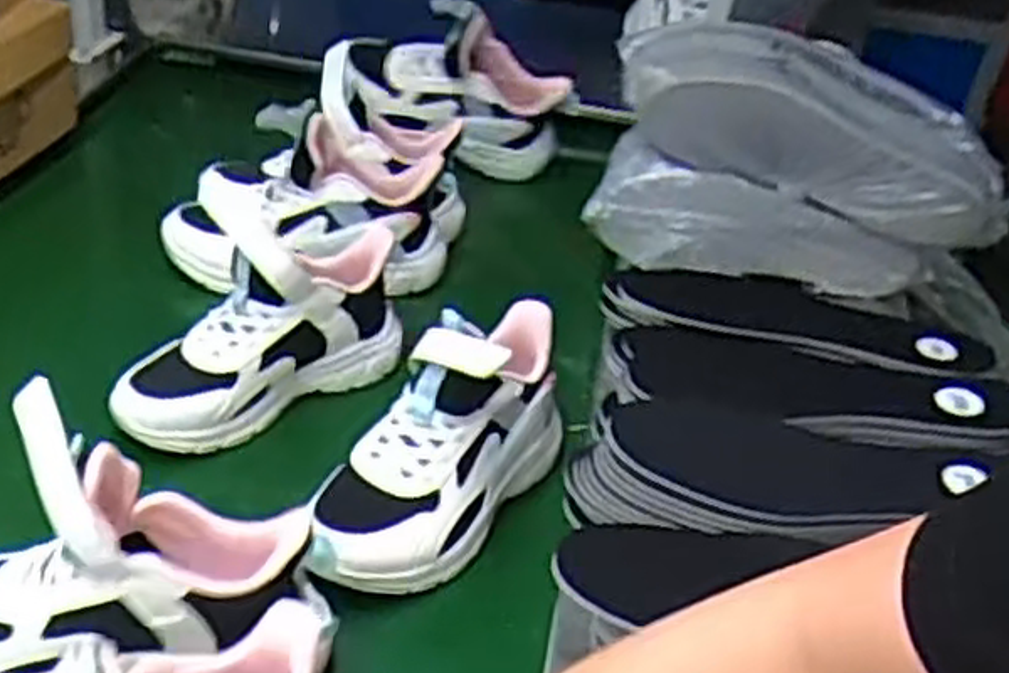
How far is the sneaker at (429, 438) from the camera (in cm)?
68.6
